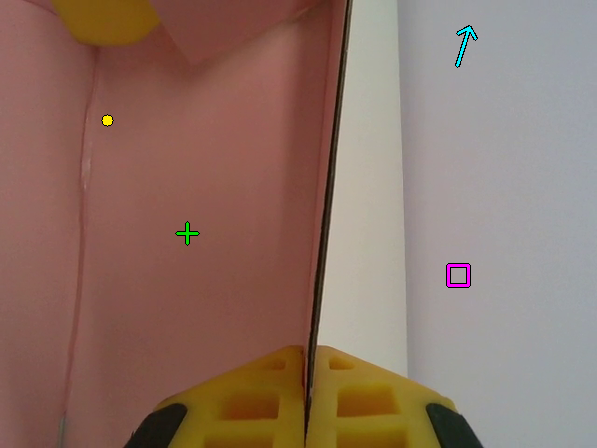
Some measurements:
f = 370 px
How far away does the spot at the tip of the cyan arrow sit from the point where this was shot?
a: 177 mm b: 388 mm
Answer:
b
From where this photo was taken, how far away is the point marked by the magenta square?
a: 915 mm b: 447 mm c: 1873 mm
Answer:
b
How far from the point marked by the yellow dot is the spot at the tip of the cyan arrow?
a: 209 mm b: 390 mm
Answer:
b
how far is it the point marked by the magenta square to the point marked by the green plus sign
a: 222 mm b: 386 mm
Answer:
b
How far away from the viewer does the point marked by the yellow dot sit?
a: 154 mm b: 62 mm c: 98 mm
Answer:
a
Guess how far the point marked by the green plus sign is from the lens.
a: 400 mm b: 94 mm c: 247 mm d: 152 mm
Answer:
d
